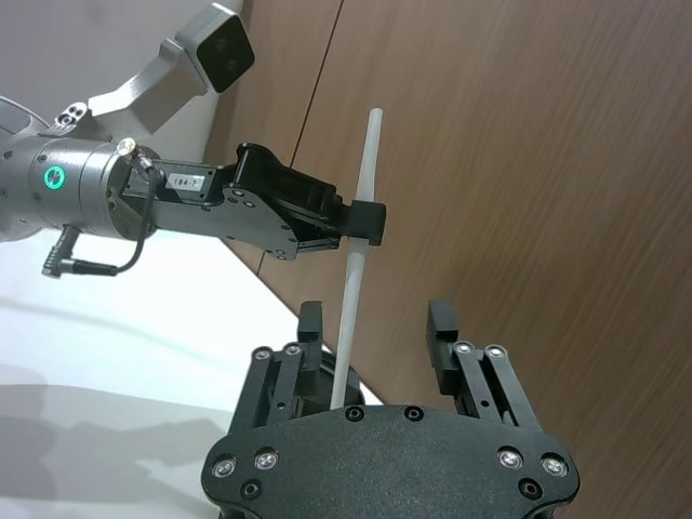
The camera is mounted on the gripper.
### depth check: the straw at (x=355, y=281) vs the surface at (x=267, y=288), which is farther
surface at (x=267, y=288)

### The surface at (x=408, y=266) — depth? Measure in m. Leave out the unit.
0.519

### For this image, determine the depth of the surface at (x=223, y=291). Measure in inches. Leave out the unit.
27.1

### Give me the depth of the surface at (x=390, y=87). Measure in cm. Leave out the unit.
57.5

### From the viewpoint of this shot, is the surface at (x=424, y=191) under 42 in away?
yes

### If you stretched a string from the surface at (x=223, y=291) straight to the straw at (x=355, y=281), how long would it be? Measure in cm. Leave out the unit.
50.2

